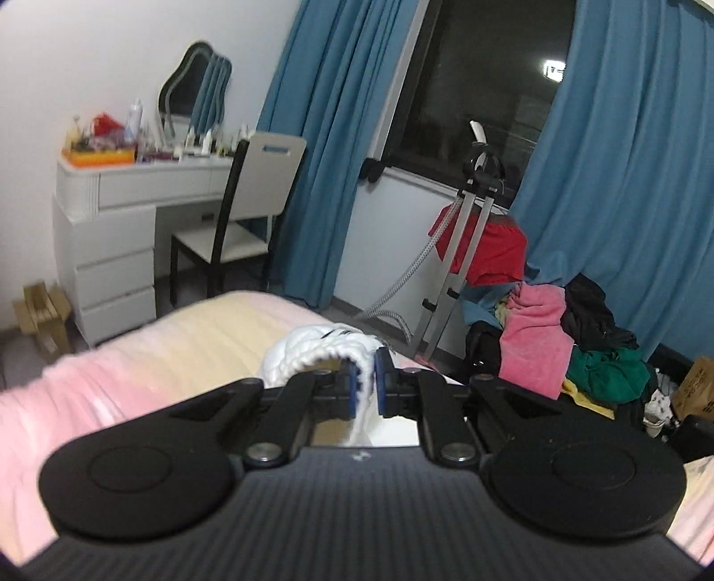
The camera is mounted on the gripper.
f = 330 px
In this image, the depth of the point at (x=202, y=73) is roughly 1.35 m.
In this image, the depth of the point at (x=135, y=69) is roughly 1.03 m.
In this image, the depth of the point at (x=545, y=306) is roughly 1.24 m.
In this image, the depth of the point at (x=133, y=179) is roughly 1.01 m.
